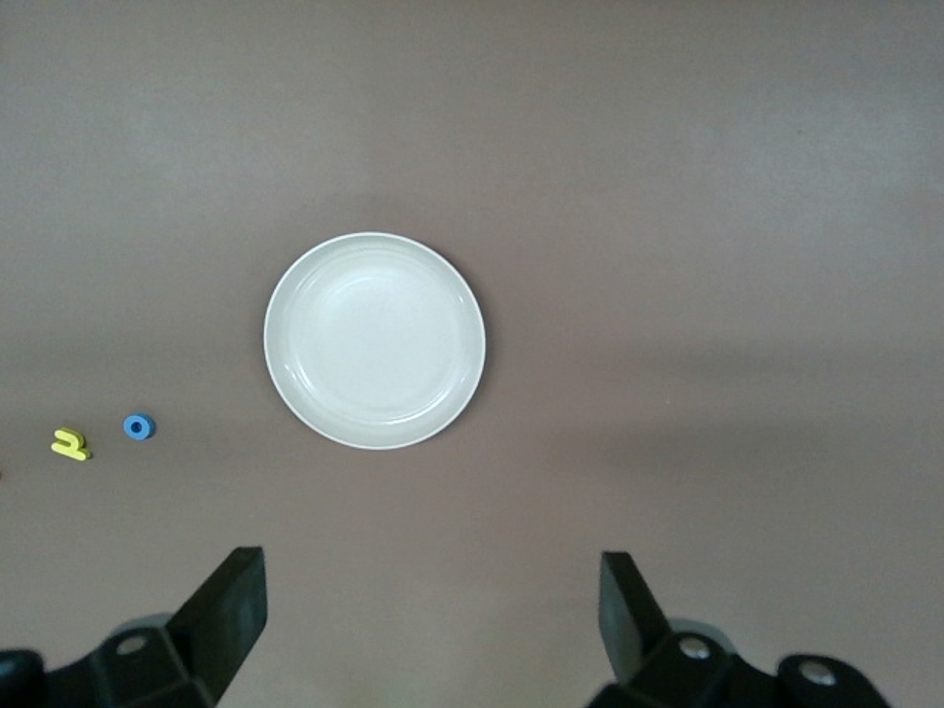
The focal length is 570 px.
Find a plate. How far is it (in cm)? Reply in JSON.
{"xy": [375, 328], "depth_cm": 53.1}
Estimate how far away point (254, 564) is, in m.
0.141
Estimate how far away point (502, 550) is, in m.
0.586
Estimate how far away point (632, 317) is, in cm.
53.3
